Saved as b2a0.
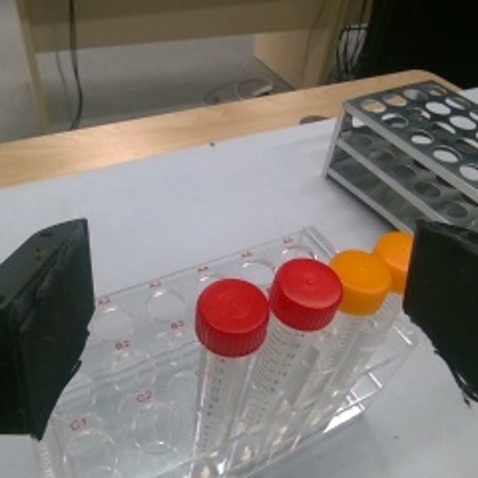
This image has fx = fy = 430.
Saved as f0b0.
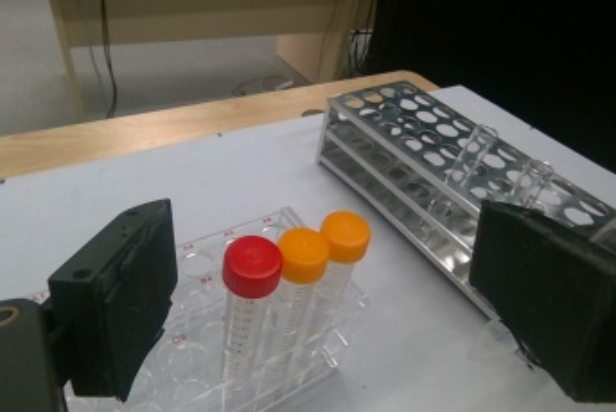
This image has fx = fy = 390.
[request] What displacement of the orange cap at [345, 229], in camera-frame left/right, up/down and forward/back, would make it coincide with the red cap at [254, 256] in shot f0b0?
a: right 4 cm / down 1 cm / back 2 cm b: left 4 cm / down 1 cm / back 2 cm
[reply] b
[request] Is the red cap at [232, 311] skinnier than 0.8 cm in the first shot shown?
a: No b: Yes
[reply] a
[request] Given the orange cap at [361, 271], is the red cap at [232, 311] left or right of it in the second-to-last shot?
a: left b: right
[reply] a
